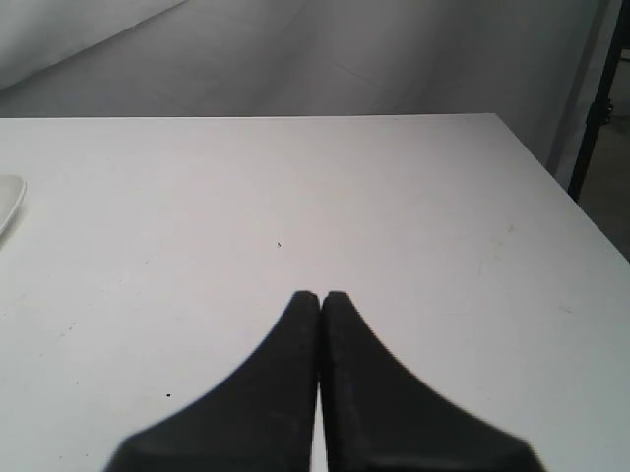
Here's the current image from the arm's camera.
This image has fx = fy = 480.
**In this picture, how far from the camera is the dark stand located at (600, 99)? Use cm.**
Depth: 86.7 cm.

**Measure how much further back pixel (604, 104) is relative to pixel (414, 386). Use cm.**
80.3 cm.

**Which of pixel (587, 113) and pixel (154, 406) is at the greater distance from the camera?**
That would be pixel (587, 113).

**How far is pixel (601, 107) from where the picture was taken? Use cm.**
Pixel (601, 107) sits about 87.1 cm away.

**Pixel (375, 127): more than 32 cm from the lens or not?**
Yes

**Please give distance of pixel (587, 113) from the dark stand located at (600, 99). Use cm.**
Estimated: 6.0 cm.

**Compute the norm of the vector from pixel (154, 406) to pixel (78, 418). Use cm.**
That's roughly 4.4 cm.

